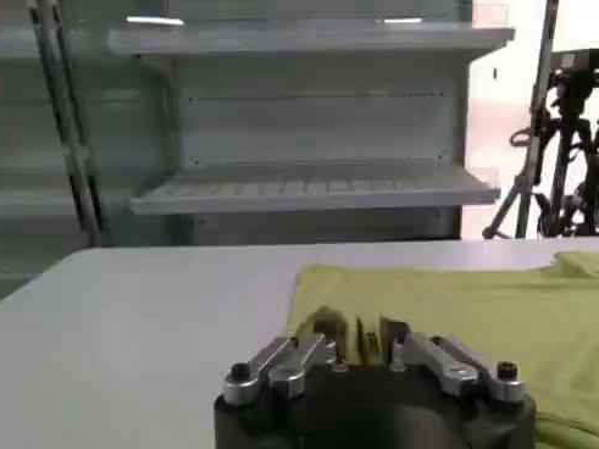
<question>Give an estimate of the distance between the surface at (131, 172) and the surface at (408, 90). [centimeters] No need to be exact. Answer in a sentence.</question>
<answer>distance from the surface at (131, 172) to the surface at (408, 90) is roughly 83 centimeters</answer>
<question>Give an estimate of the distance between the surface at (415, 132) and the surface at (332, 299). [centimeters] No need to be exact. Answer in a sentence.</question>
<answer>distance from the surface at (415, 132) to the surface at (332, 299) is roughly 102 centimeters</answer>
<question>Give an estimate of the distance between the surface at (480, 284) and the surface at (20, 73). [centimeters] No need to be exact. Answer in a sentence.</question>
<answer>distance from the surface at (480, 284) to the surface at (20, 73) is roughly 147 centimeters</answer>
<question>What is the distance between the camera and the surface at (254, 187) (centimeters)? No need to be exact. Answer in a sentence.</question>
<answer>The surface at (254, 187) lies at roughly 108 centimeters from the camera.</answer>
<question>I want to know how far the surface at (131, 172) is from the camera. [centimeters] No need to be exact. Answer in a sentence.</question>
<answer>From the viewpoint of this photo, the surface at (131, 172) is 105 centimeters away.</answer>
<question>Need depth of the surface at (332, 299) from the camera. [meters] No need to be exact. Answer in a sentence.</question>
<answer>In this image, the depth of the surface at (332, 299) is roughly 0.38 meters.</answer>
